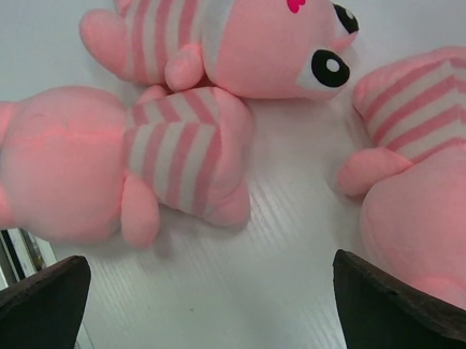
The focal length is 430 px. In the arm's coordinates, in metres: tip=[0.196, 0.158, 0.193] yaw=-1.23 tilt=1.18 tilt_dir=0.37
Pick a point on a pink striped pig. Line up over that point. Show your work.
Pink striped pig: at (259, 30)
Where the gripper would land: (235, 305)
Error right in the picture ≈ 0.023 m
Error up in the picture ≈ 0.164 m
Picture right, in the arm's axes = (cos(yaw), sin(yaw)) = (cos(-1.23), sin(-1.23)) = (0.334, -0.942)
Picture up, in the arm's axes = (-sin(yaw), cos(yaw)) = (0.942, 0.334)
Move = error right · picture right + error up · picture up = 0.023 · (0.334, -0.942) + 0.164 · (0.942, 0.334) = (0.162, 0.033) m
Target = tip + move = (0.196, 0.158) + (0.162, 0.033) = (0.358, 0.191) m
Distance to move = √(0.162² + 0.033²) = 0.165 m
Lined up already (within 0.02 m)? 0.165 ≥ 0.02, so no
